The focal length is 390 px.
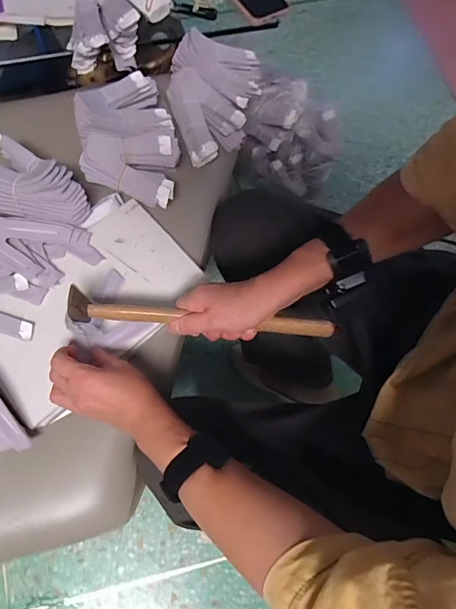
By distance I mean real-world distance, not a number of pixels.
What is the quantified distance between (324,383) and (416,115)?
2.876 feet

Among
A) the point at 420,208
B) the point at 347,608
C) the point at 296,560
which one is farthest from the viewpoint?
the point at 420,208

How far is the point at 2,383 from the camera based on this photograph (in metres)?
0.42

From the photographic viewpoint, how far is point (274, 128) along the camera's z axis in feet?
2.90

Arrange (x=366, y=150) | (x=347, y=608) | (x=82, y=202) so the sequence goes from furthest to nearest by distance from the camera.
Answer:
1. (x=366, y=150)
2. (x=82, y=202)
3. (x=347, y=608)

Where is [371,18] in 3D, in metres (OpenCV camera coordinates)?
(0.426, -0.899, 1.364)

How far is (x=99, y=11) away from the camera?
51.8 centimetres

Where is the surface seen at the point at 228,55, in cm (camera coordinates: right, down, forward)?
(-0.9, -36.4, 59.4)

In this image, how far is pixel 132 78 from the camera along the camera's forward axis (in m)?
0.53

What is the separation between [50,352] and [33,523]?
0.20 meters

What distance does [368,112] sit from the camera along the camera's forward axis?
118.9 centimetres

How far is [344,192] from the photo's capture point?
109.0cm

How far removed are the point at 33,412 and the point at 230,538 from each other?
268 mm

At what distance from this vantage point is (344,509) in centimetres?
39.6

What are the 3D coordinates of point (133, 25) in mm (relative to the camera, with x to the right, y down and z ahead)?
(-131, -368, 512)

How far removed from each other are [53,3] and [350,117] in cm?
83.9

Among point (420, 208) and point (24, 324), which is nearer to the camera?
point (420, 208)

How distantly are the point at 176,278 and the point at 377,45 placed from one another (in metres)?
1.22

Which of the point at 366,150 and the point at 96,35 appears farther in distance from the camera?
the point at 366,150

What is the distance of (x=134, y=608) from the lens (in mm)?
658

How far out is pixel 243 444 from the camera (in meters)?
0.42

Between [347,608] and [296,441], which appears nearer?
[347,608]

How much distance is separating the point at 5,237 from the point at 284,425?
406 mm
